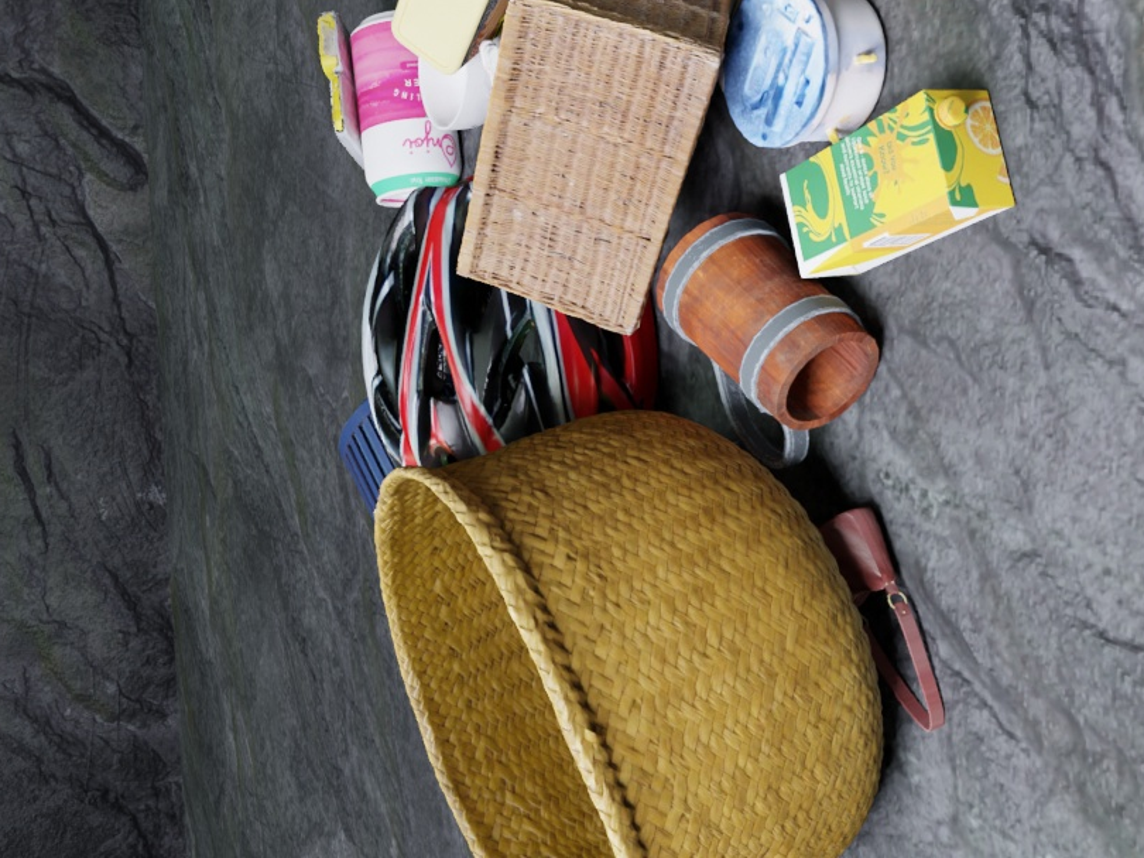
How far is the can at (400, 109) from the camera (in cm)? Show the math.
Edges: (372, 15), (437, 187)
Actual span: about 16.9 cm
Apparent span = sqrt((437 - 372)^2 + (187 - 15)^2) = 184 px
Focal length: about 1300 px
Distance from the camera = focal length * actual span / apparent span = 1300 * 16.9 / 184 = 119.4 cm
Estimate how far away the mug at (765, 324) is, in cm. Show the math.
Edges: (674, 246), (837, 416)
Actual span: about 13.4 cm
Apparent span = sqrt((837 - 674)^2 + (416 - 246)^2) = 236 px
Distance from the camera = focal length * actual span / apparent span = 1300 * 13.4 / 236 = 73.8 cm
